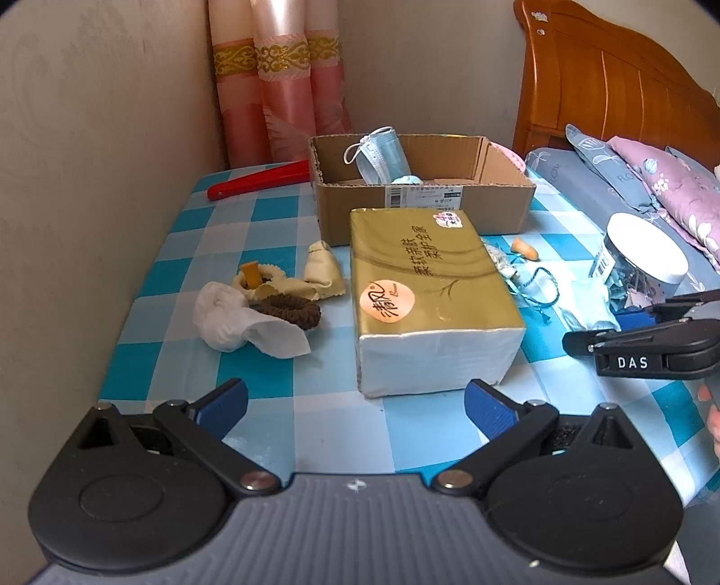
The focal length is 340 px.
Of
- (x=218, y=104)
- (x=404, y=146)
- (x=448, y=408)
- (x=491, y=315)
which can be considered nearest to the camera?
(x=491, y=315)

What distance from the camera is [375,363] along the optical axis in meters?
0.181

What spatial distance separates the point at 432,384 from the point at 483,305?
0.191ft

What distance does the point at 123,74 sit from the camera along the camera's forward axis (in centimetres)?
21.5

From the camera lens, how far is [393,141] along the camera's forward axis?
345 mm

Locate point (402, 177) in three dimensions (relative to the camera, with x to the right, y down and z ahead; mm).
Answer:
(52, -143, 361)

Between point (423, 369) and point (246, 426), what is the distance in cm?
11.5

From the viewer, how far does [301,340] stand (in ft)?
0.714

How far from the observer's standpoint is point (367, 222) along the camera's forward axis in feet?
0.800

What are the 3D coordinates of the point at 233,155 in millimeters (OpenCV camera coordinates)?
(-244, -296, 594)

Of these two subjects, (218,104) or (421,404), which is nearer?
(421,404)

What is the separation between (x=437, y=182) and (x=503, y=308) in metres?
0.288

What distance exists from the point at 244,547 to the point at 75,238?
0.865 feet

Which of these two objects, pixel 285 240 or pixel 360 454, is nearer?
pixel 360 454

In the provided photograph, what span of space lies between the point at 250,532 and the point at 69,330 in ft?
0.771

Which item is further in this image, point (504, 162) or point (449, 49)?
point (449, 49)

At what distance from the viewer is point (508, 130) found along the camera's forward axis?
1.107m

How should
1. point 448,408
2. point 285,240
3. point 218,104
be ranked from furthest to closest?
point 218,104
point 285,240
point 448,408

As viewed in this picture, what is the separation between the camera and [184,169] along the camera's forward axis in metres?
0.413

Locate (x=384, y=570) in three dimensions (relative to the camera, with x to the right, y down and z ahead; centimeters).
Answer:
(0.4, 4.0, 3.8)

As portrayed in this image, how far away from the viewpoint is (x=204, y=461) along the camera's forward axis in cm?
6.5

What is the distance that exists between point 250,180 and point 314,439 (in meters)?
0.365

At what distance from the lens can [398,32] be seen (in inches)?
32.96
